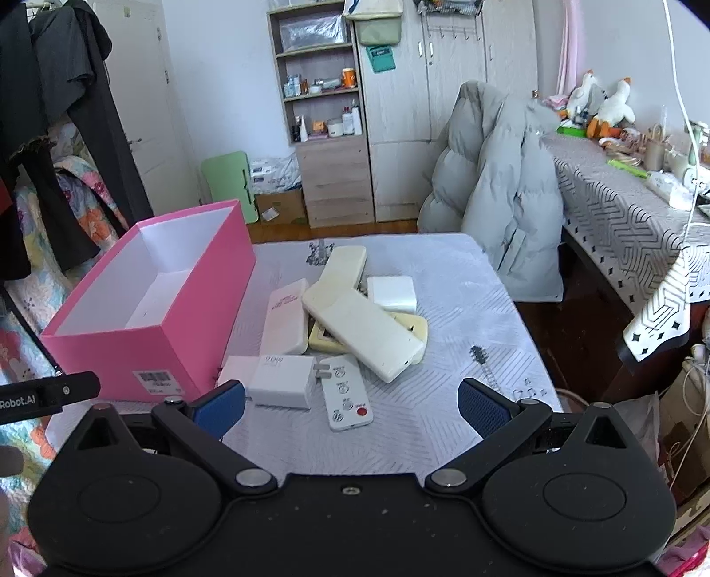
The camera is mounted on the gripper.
the grey puffer jacket located at x=497, y=195-the long cream remote located at x=362, y=329 closer to camera: the long cream remote
straight-line distance the long cream remote located at x=362, y=329 to the white patterned cloth located at x=444, y=400: 10.4 centimetres
d(the grey puffer jacket located at x=497, y=195, the pink-lettered white case located at x=286, y=326): 64.9 centimetres
lens-to-white square block located at x=393, y=293 distance: 37.0 centimetres
estimated depth of the red button located at x=361, y=412: 28.2 centimetres
the white charger located at x=282, y=380 depth from viewpoint: 29.3 centimetres
range offset the patterned side table located at x=621, y=222 behind the white patterned cloth located at x=444, y=400: 22.2 centimetres
depth of the pink-lettered white case located at x=286, y=326: 35.5 centimetres
